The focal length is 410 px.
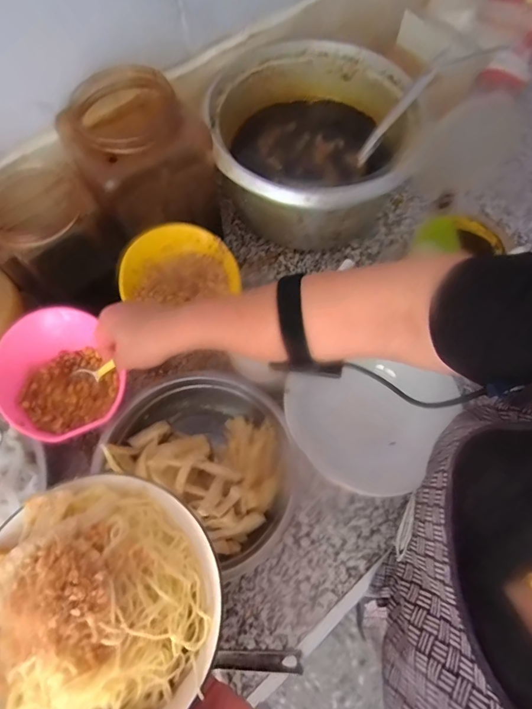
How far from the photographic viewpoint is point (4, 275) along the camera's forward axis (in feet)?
1.56

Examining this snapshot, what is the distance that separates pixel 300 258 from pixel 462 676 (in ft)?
1.57

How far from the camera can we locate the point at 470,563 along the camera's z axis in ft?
0.82

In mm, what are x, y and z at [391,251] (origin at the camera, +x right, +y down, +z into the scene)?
(186, -152, 616)

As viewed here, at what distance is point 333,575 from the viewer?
0.46 m

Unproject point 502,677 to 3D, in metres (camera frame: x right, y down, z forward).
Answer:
(0.121, 0.165, 0.212)

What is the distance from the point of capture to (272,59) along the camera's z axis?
1.895 feet

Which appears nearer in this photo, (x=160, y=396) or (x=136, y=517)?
(x=136, y=517)

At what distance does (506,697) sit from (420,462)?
279 mm

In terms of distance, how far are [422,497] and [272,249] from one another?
0.40 meters

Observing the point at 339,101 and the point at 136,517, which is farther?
the point at 339,101

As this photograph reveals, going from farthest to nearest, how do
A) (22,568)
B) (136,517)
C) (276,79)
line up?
(276,79)
(136,517)
(22,568)

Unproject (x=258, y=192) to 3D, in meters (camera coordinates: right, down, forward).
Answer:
(-0.009, -0.193, 0.492)

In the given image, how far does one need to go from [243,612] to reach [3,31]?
0.67m

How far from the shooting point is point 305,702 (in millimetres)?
1011

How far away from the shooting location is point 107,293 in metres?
0.54

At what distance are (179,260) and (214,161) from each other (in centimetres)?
12.1

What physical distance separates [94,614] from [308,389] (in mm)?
318

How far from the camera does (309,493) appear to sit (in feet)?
1.63

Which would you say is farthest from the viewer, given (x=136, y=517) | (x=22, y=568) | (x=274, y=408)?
(x=274, y=408)

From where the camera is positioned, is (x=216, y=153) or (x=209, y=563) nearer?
(x=209, y=563)

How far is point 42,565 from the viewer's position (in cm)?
26.7

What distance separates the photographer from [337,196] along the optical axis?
526 mm
